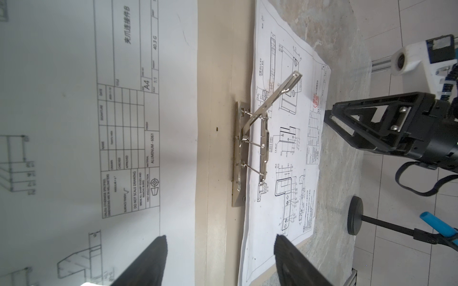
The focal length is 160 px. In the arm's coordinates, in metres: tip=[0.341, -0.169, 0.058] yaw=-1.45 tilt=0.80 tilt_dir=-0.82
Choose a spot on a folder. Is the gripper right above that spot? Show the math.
Folder: pixel (241, 162)
Spot straight below the gripper: (183, 217)
Gap right in the picture: about 0.063 m
Gap up in the picture: about 0.039 m
Picture right, in the arm's axes = (cos(yaw), sin(yaw)) = (cos(-1.45), sin(-1.45)) = (0.121, -0.993)
Picture up, in the arm's axes = (-sin(yaw), cos(yaw)) = (0.993, 0.121)
Move = gap right * picture right + gap up * picture up = 0.063 * (0.121, -0.993) + 0.039 * (0.993, 0.121) = (0.046, -0.058) m
Goal = tip + move = (0.341, -0.169) + (0.046, -0.058) = (0.387, -0.227) m
Length of the move = sqrt(0.046^2 + (-0.058)^2) = 0.074 m
Lined up (within 0.02 m)? 0.074 >= 0.02, so no
